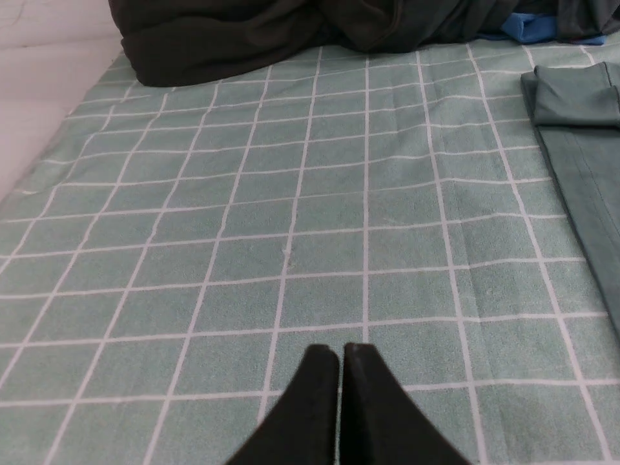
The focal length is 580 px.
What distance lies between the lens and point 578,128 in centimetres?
41.4

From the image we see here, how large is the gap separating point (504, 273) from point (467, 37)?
0.322 meters

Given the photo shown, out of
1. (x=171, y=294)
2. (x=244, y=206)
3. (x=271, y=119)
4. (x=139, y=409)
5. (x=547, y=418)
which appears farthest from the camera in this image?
(x=271, y=119)

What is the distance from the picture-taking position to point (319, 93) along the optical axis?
52.7 cm

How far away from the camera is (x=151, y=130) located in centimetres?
51.9

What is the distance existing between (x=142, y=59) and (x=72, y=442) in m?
0.417

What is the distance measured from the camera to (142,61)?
23.22 inches

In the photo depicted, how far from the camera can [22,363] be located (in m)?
0.322

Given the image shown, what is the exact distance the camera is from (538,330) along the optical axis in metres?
0.281

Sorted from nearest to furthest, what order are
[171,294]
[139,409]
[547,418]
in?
[547,418]
[139,409]
[171,294]

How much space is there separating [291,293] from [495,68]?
1.005 feet

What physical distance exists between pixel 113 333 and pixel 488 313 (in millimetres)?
204

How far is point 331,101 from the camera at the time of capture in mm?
512

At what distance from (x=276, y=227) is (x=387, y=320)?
4.40 inches

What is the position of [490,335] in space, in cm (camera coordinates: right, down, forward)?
(8.9, 5.1, 28.4)

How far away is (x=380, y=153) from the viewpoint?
16.98 inches

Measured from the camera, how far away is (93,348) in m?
0.322

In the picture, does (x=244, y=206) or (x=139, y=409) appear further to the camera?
(x=244, y=206)

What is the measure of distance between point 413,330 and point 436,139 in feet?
0.616

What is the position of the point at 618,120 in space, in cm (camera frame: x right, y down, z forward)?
(21.5, -7.8, 40.4)

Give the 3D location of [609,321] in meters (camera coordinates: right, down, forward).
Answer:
(0.146, 0.043, 0.279)

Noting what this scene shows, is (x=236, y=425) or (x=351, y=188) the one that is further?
(x=351, y=188)

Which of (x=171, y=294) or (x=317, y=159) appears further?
(x=317, y=159)
